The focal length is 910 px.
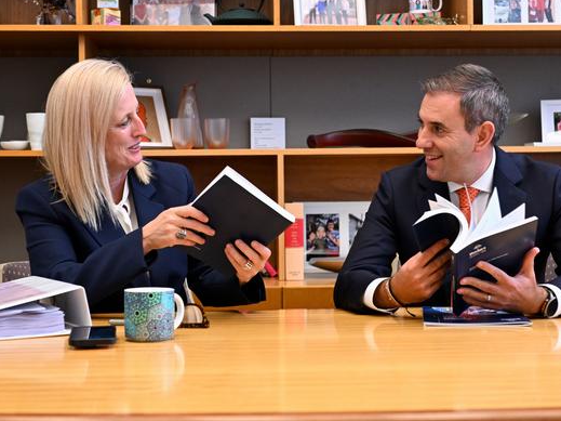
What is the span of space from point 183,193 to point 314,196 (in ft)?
4.21

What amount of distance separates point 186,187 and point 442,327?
906 millimetres

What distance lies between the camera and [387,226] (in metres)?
2.29

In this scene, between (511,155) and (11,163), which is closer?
(511,155)

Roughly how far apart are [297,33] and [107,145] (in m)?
1.20

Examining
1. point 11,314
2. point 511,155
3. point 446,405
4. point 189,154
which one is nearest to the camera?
point 446,405

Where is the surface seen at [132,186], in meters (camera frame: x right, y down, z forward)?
(-0.37, -0.06, 2.29)

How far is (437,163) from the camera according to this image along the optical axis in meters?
2.32

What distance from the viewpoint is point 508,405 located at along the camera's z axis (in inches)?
41.2

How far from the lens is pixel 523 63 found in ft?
11.7

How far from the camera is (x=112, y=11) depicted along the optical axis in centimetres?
323

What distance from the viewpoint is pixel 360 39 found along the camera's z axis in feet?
11.0

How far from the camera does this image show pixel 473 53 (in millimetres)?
3567

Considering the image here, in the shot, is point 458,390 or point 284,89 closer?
point 458,390

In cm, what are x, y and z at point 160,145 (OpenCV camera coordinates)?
(-45, -24, 340)

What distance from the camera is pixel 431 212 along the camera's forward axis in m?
1.74

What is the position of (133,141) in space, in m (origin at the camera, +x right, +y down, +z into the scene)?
(-0.36, -0.17, 2.23)

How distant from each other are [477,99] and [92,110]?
99cm

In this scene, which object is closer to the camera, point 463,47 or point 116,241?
point 116,241

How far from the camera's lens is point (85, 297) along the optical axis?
5.88 feet

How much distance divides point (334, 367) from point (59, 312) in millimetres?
618

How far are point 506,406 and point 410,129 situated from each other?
2.59 meters

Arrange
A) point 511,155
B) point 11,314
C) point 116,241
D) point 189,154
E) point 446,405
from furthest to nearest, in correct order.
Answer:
point 189,154 → point 511,155 → point 116,241 → point 11,314 → point 446,405
